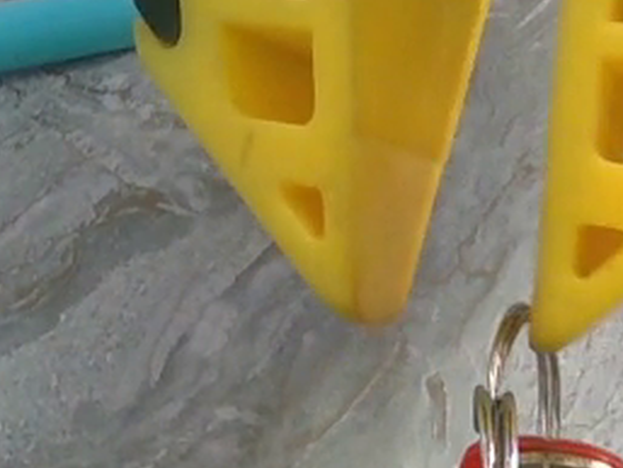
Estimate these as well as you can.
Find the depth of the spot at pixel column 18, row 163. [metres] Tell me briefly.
Looks like 0.457 metres.
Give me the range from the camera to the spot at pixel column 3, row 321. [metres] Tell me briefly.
Its depth is about 0.389 metres.
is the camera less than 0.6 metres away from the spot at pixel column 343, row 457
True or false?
true
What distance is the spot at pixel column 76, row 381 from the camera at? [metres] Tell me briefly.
0.355 metres from the camera.
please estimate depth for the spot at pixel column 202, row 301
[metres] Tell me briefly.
0.361 metres, roughly.
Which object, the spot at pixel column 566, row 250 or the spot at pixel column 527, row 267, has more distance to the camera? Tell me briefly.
Farther: the spot at pixel column 527, row 267
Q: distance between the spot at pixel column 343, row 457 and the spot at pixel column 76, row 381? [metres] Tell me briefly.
I'd say 0.109 metres.
